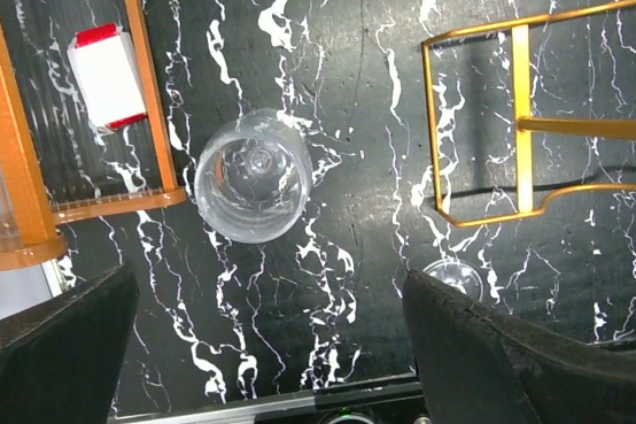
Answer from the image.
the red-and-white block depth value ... 36.7 cm.
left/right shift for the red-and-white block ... Left 14.1 cm.
